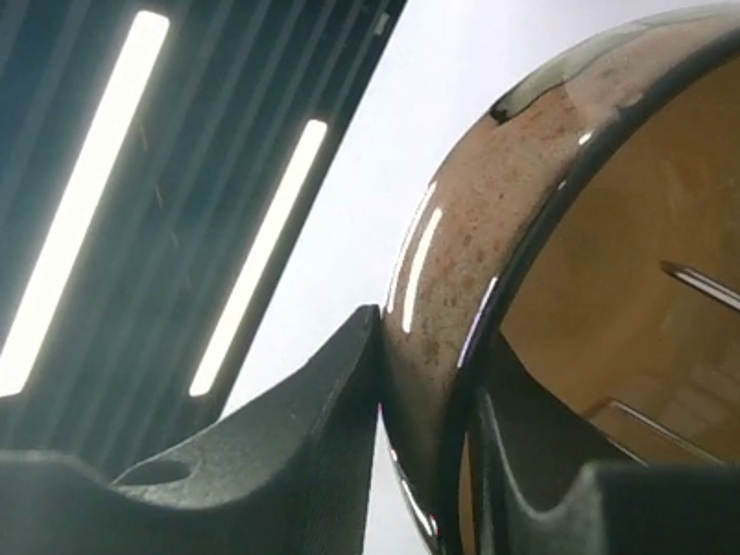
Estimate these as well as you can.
Q1. distance camera the surface at x=563, y=115
A1. roughly 115 mm

Q2. distance camera the surface at x=495, y=37
A2. roughly 918 mm

Q3. distance camera the surface at x=432, y=388
A3. roughly 113 mm

Q4. distance camera the surface at x=35, y=423
A4. roughly 2591 mm

